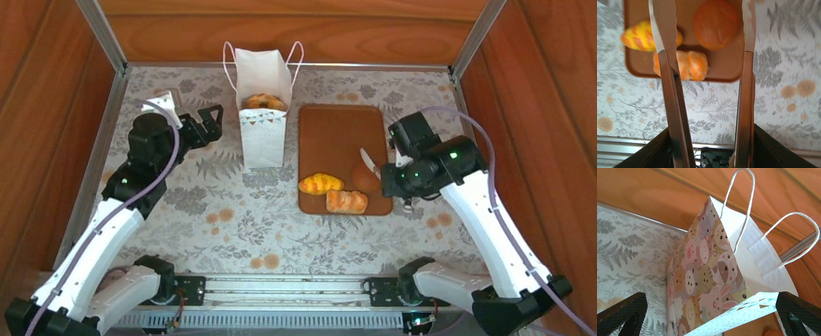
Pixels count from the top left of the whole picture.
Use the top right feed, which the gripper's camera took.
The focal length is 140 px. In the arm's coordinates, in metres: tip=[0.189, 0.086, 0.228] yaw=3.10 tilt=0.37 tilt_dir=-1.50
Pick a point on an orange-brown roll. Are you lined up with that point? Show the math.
Orange-brown roll: at (693, 64)
Spot straight below the gripper: (715, 89)
Offset right in the image ~ -0.041 m
Offset up in the image ~ 0.055 m
Image right, in the arm's axes = (cos(yaw), sin(yaw)) = (cos(3.10), sin(3.10)) = (-0.999, 0.042)
Image up, in the arm's axes = (-sin(yaw), cos(yaw)) = (-0.042, -0.999)
Move = offset right * image right + offset up * image up = -0.041 * (-0.999, 0.042) + 0.055 * (-0.042, -0.999) = (0.039, -0.057) m
New position = tip + move = (0.189, 0.086) + (0.039, -0.057) = (0.228, 0.029) m
Distance to move = sqrt(0.039**2 + (-0.057)**2) = 0.069 m
Lined up (within 0.02 m)? 0.069 >= 0.02, so no
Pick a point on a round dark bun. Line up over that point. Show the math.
Round dark bun: at (716, 22)
Spot straight below the gripper: (715, 89)
Offset right in the image ~ 0.004 m
Offset up in the image ~ 0.128 m
Image right, in the arm's axes = (cos(yaw), sin(yaw)) = (cos(3.10), sin(3.10)) = (-0.999, 0.042)
Image up, in the arm's axes = (-sin(yaw), cos(yaw)) = (-0.042, -0.999)
Move = offset right * image right + offset up * image up = 0.004 * (-0.999, 0.042) + 0.128 * (-0.042, -0.999) = (-0.009, -0.128) m
New position = tip + move = (0.189, 0.086) + (-0.009, -0.128) = (0.180, -0.042) m
Distance to move = sqrt((-0.009)**2 + (-0.128)**2) = 0.128 m
Lined up already (within 0.02 m)? 0.128 >= 0.02, so no
